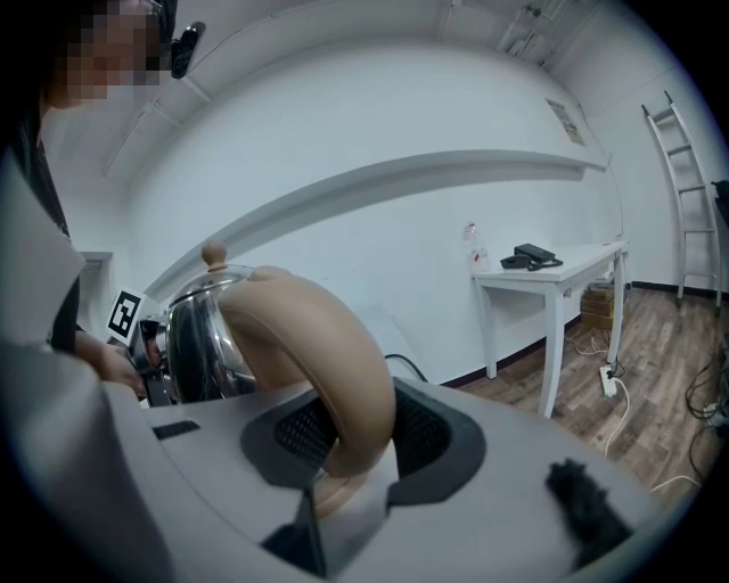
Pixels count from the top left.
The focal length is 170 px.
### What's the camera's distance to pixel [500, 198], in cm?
90.9 centimeters.

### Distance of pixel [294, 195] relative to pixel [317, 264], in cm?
41.6 centimeters.

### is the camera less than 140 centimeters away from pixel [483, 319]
Yes.

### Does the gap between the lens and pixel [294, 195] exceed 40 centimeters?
Yes.

